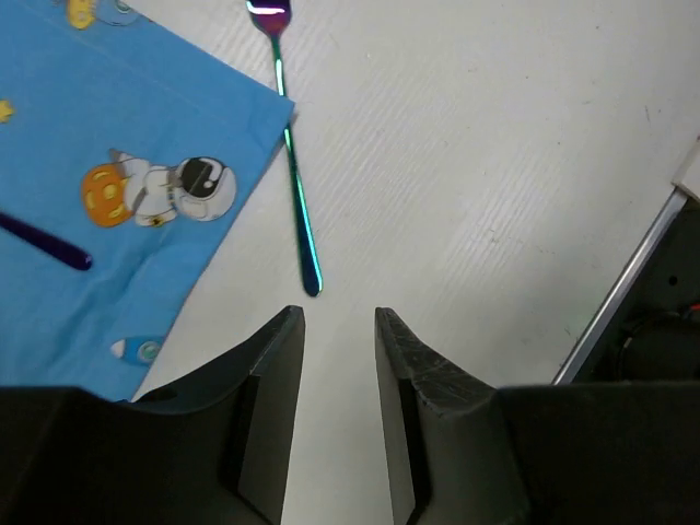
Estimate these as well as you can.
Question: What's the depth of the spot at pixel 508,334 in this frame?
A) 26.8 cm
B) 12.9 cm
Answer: A) 26.8 cm

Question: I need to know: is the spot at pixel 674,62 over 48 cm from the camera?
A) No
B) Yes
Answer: A) No

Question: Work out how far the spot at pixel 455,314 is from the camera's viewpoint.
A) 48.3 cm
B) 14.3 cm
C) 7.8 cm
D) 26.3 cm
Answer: D) 26.3 cm

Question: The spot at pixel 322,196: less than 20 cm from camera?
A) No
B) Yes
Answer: A) No

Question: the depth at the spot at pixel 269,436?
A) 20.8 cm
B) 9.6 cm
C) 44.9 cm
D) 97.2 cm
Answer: B) 9.6 cm

